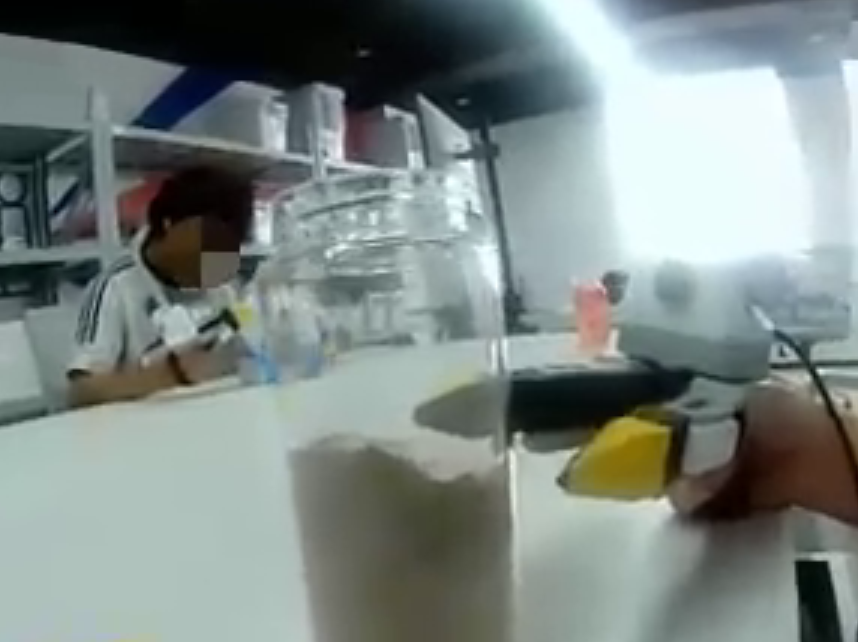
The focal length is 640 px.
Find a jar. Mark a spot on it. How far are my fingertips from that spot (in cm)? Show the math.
Where the fingertips would meet: at (332, 621), depth ≈ 12.4 cm
Jar: at (376, 292), depth ≈ 17.6 cm
Forward = object depth - fingertip depth = 17.6 - 12.4 = 5.2 cm
Right of the fingertips ≈ 1.1 cm
Down from the fingertips ≈ -7.4 cm
Distance = sqrt(forward^2 + right^2 + down^2) = sqrt(5.2^2 + 1.1^2 + (-7.4)^2) = 9.1 cm
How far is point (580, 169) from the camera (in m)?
4.92
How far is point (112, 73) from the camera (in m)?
3.16
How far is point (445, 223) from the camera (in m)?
0.18
